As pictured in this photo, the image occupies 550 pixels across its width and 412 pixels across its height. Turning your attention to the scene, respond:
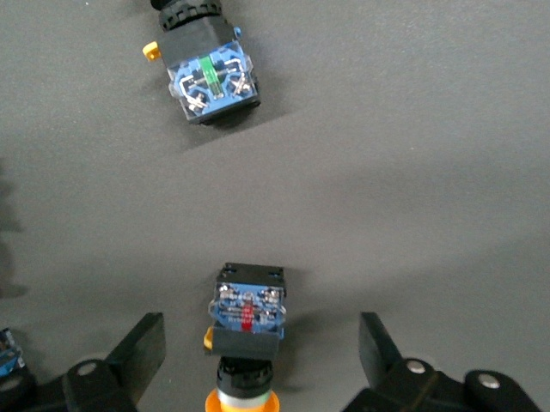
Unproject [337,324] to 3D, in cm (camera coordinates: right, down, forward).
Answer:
(3.4, 6.7, 18.9)

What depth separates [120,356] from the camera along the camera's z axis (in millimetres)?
115

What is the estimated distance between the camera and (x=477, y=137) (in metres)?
0.17

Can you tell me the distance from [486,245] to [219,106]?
157mm

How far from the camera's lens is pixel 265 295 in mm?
160

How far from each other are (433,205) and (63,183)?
0.652ft

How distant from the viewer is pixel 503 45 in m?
0.16

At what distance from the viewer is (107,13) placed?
16.3 centimetres

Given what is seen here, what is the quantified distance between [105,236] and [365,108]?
0.15m

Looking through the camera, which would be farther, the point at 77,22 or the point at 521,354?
the point at 521,354

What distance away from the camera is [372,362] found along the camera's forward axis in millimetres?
127

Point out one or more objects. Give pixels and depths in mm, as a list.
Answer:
- yellow-capped button [245,344]: 161 mm

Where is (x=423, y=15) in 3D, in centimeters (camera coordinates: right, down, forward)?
(7.1, -9.4, 16.1)

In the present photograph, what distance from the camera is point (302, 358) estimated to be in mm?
193

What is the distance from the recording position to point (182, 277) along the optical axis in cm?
18.6

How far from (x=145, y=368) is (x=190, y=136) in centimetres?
10.9
